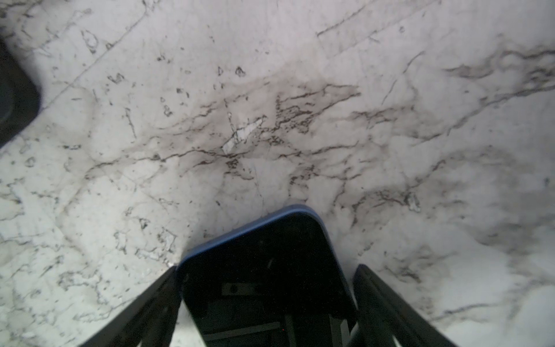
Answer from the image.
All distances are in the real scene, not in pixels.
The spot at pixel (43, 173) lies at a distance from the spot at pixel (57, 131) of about 0.8 inches.
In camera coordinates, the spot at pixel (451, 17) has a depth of 3.4 inches.
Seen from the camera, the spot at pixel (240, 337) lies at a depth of 3.8 inches.
